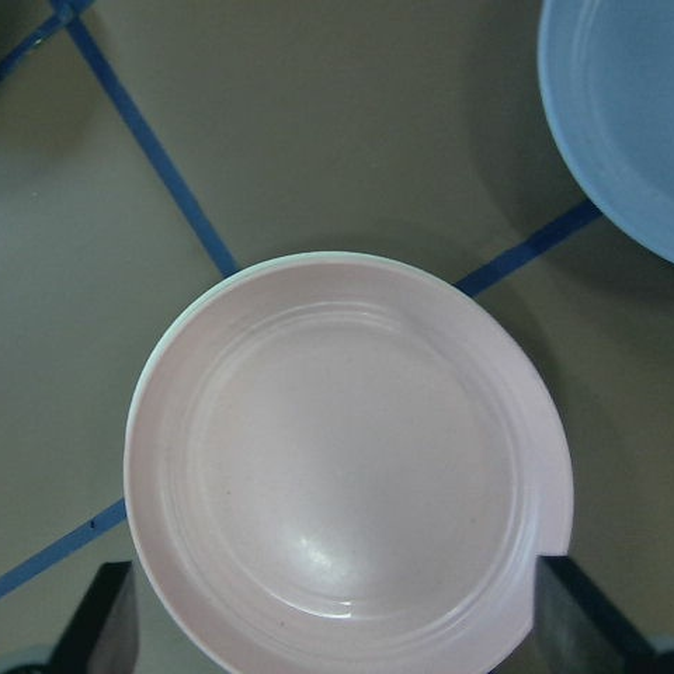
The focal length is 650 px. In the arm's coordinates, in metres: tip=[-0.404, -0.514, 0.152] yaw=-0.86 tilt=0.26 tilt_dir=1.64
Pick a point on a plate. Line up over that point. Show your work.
Plate: at (350, 480)
Spot straight below the gripper: (377, 469)
Gap right in the image ≈ -0.012 m
Gap up in the image ≈ -0.005 m
Image right, in the arm's axes = (cos(yaw), sin(yaw)) = (cos(-0.86), sin(-0.86)) = (0.652, -0.758)
Image up, in the arm's axes = (-sin(yaw), cos(yaw)) = (0.758, 0.652)
Move = gap right × image right + gap up × image up = -0.012 × (0.652, -0.758) + (-0.005) × (0.758, 0.652) = (-0.012, 0.006) m
Goal = tip + move = (-0.404, -0.514) + (-0.012, 0.006) = (-0.416, -0.508) m
Distance to move = √((-0.012)² + 0.006²) = 0.013 m
Lined up before the move (within 0.02 m)? 0.013 < 0.02, so yes
